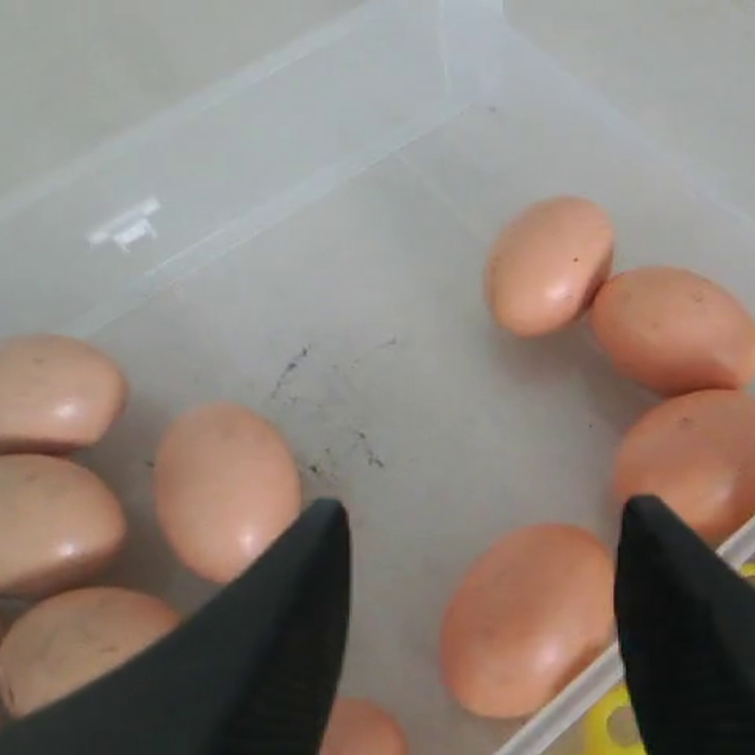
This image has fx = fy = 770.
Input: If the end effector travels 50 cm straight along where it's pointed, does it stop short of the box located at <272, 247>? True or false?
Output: False
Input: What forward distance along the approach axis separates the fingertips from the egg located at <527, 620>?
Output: About 0.066 m along the axis.
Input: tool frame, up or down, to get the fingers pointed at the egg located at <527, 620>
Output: Move the gripper down.
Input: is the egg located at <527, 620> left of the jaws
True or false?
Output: False
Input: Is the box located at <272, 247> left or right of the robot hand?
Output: Easy: left.
